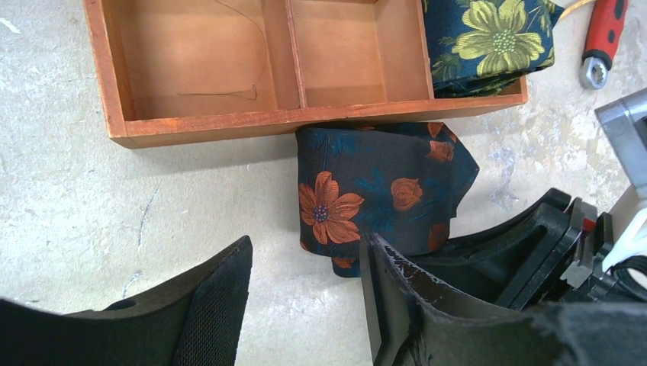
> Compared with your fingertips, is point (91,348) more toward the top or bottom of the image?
Bottom
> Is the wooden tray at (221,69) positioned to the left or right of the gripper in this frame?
Left
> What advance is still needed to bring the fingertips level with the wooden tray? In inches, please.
4.1 inches
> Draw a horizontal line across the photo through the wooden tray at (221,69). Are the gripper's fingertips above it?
No
